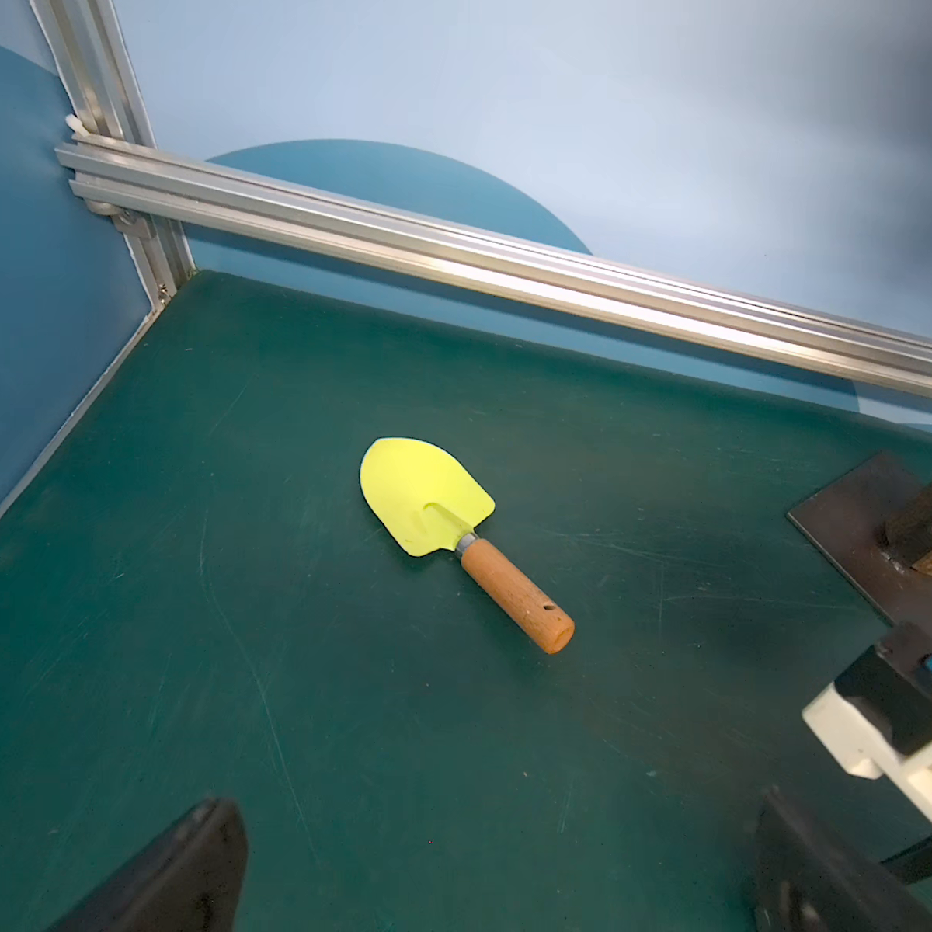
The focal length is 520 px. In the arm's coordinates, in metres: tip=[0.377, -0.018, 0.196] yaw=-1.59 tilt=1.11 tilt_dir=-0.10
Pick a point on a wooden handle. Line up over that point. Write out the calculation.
Wooden handle: at (499, 577)
Going straight down, the gripper lands at: (431, 869)
Offset right in the image ≈ 0.028 m
Offset up in the image ≈ 0.133 m
Image right, in the arm's axes = (cos(yaw), sin(yaw)) = (cos(-1.59), sin(-1.59)) = (-0.019, -1.000)
Image up, in the arm's axes = (-sin(yaw), cos(yaw)) = (1.000, -0.019)
Move = offset right × image right + offset up × image up = 0.028 × (-0.019, -1.000) + 0.133 × (1.000, -0.019) = (0.132, -0.031) m
Target = tip + move = (0.377, -0.018) + (0.132, -0.031) = (0.509, -0.049) m
Distance to move = √(0.132² + (-0.031)²) = 0.136 m
Lined up before the move (within 0.02 m)? 0.136 ≥ 0.02, so no
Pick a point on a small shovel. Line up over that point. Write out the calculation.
Small shovel: at (426, 499)
Going straight down, the gripper lands at: (431, 869)
Offset right in the image ≈ -0.018 m
Offset up in the image ≈ 0.193 m
Image right, in the arm's axes = (cos(yaw), sin(yaw)) = (cos(-1.59), sin(-1.59)) = (-0.019, -1.000)
Image up, in the arm's axes = (-sin(yaw), cos(yaw)) = (1.000, -0.019)
Move = offset right × image right + offset up × image up = -0.018 × (-0.019, -1.000) + 0.193 × (1.000, -0.019) = (0.193, 0.014) m
Target = tip + move = (0.377, -0.018) + (0.193, 0.014) = (0.570, -0.004) m
Distance to move = √(0.193² + 0.014²) = 0.194 m
Lined up before the move (within 0.02 m)? 0.194 ≥ 0.02, so no
